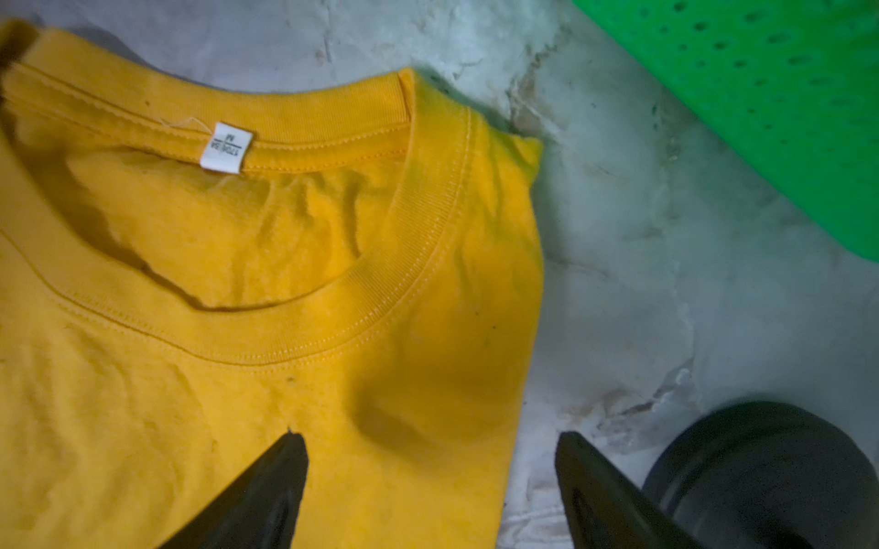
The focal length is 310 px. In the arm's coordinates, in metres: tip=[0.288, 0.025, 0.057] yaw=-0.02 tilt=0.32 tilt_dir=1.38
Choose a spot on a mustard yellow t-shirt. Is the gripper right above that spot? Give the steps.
Mustard yellow t-shirt: pixel (316, 294)
Spot straight below the gripper: (431, 399)
Offset right in the picture ≈ -0.041 m
Offset up in the picture ≈ 0.041 m
Picture right, in the arm's axes = (cos(yaw), sin(yaw)) = (cos(-0.02), sin(-0.02)) = (1.000, -0.020)
Picture up, in the arm's axes = (-sin(yaw), cos(yaw)) = (0.020, 1.000)
Move = offset right * picture right + offset up * picture up = -0.041 * (1.000, -0.020) + 0.041 * (0.020, 1.000) = (-0.040, 0.042) m
New position = tip + move = (0.288, 0.025) + (-0.040, 0.042) = (0.248, 0.067) m
Distance to move = sqrt((-0.040)^2 + 0.042^2) = 0.058 m
Lined up (within 0.02 m)? 0.058 >= 0.02, so no
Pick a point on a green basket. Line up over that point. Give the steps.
Green basket: pixel (770, 67)
Spot straight below the gripper: (431, 399)
Offset right in the picture ≈ 0.082 m
Offset up in the picture ≈ 0.101 m
Picture right, in the arm's axes = (cos(yaw), sin(yaw)) = (cos(-0.02), sin(-0.02)) = (1.000, -0.020)
Picture up, in the arm's axes = (-sin(yaw), cos(yaw)) = (0.020, 1.000)
Move = offset right * picture right + offset up * picture up = 0.082 * (1.000, -0.020) + 0.101 * (0.020, 1.000) = (0.084, 0.099) m
New position = tip + move = (0.288, 0.025) + (0.084, 0.099) = (0.372, 0.124) m
Distance to move = sqrt(0.084^2 + 0.099^2) = 0.130 m
Lined up before moving (within 0.02 m)? 0.130 >= 0.02, so no
